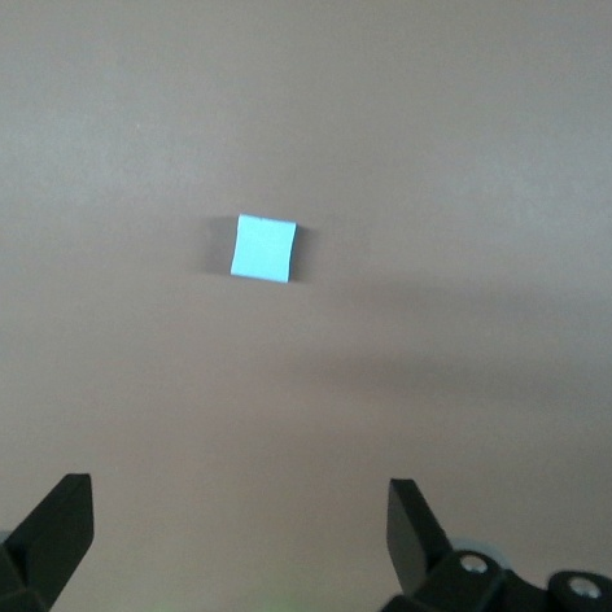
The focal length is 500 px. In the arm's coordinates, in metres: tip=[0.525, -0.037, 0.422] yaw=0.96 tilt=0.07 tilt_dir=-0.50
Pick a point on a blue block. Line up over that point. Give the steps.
Blue block: pixel (263, 239)
Going straight down, the gripper lands at: (260, 312)
Gap right in the image: about 0.006 m
Gap up in the image: about 0.084 m
Image right, in the arm's axes = (cos(yaw), sin(yaw)) = (cos(0.96), sin(0.96)) = (0.574, 0.819)
Image up, in the arm's axes = (-sin(yaw), cos(yaw)) = (-0.819, 0.574)
Move = gap right * image right + gap up * image up = 0.006 * (0.574, 0.819) + 0.084 * (-0.819, 0.574) = (-0.065, 0.053) m
New position = tip + move = (0.525, -0.037) + (-0.065, 0.053) = (0.460, 0.016) m
Length of the move = sqrt((-0.065)^2 + 0.053^2) = 0.084 m
Lined up already (within 0.02 m)? 0.084 >= 0.02, so no
